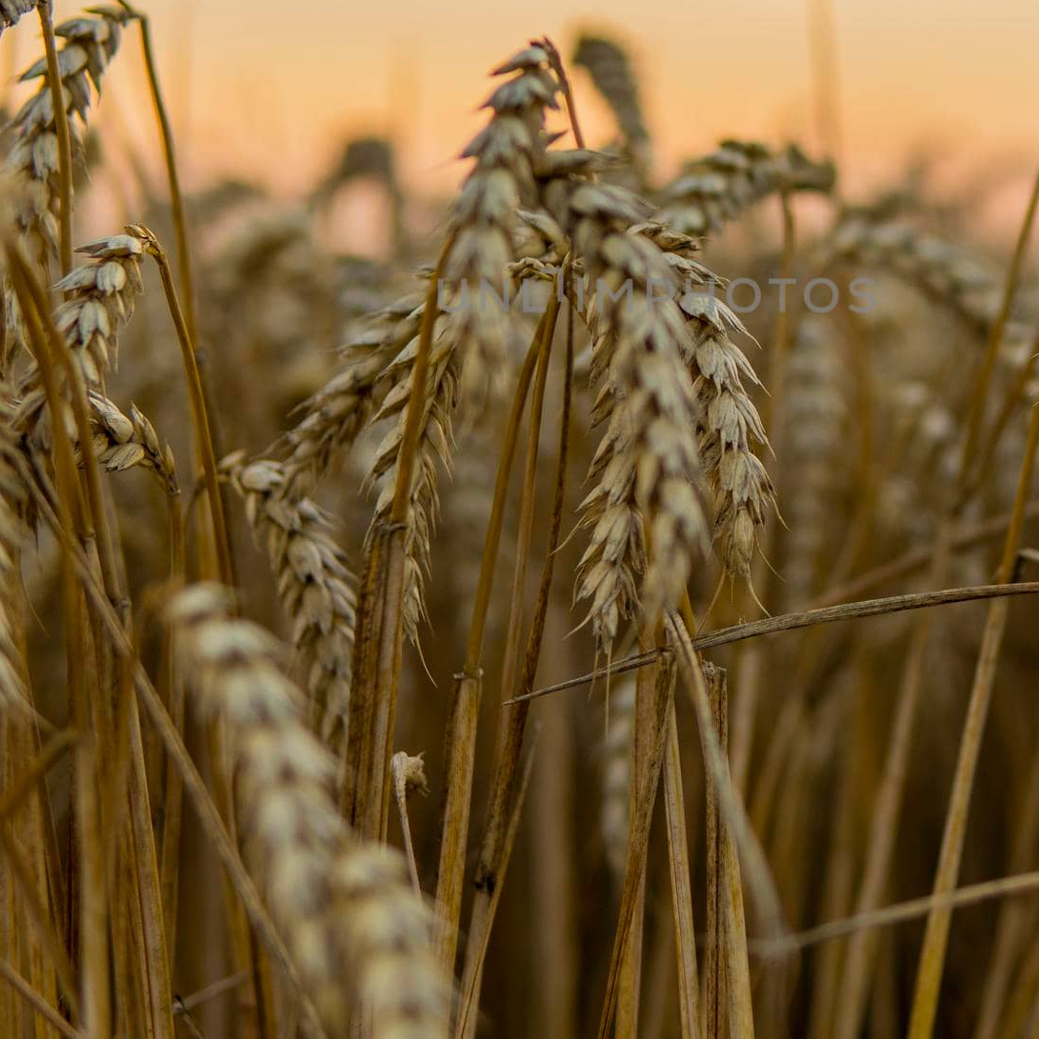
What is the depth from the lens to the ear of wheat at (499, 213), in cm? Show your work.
Edge pixels: (532, 44), (471, 331)
Physical size across the view ≈ 5.6 cm
Size in pixels = √((532 - 471)² + (331 - 44)²) = 293 px
Focal length ≈ 2690 px
Depth = focal length · physical size / size in pixels = 2690 · 5.6 / 293 = 51.4 cm
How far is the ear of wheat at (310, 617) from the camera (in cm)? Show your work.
Edge pixels: (235, 455), (342, 753)
Physical size across the view ≈ 7.3 cm
Size in pixels = √((342 - 235)² + (753 - 455)²) = 317 px
Depth = focal length · physical size / size in pixels = 2690 · 7.3 / 317 = 61.9 cm
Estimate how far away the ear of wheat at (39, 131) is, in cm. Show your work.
Edge pixels: (115, 4), (36, 254)
Physical size across the view ≈ 5.9 cm
Size in pixels = √((115 - 36)² + (254 - 4)²) = 262 px
Depth = focal length · physical size / size in pixels = 2690 · 5.9 / 262 = 60.6 cm
